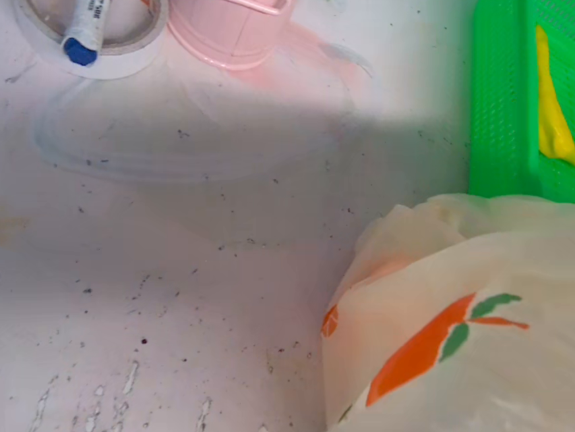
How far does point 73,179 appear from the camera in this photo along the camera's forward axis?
28.0cm

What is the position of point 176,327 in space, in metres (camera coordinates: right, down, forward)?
(-0.066, 0.063, 0.277)

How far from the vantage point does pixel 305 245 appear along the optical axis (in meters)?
0.326

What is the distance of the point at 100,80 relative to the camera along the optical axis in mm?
304

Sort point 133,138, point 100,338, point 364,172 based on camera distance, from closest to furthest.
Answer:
point 100,338, point 133,138, point 364,172

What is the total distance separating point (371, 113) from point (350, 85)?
0.029 meters

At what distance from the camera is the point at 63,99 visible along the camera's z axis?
0.958ft

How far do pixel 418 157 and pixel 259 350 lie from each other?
21.3 cm

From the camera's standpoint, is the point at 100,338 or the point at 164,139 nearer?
the point at 100,338

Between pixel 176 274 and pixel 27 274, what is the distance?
0.262 ft

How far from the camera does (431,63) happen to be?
444mm

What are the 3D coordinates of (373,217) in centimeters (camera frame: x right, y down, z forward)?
(6.8, 0.2, 35.6)

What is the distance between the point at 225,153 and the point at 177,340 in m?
0.122

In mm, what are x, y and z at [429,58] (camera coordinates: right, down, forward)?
(142, -146, 444)

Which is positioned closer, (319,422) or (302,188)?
(319,422)

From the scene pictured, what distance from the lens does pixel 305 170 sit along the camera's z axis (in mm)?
345

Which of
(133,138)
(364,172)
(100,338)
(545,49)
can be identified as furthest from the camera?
(545,49)

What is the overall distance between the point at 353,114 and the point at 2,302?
27.6cm

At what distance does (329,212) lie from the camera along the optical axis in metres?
0.341

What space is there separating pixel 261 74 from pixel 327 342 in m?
0.196

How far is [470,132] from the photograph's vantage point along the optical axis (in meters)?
0.418

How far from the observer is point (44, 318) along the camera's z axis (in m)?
0.253

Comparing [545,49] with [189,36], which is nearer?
[189,36]
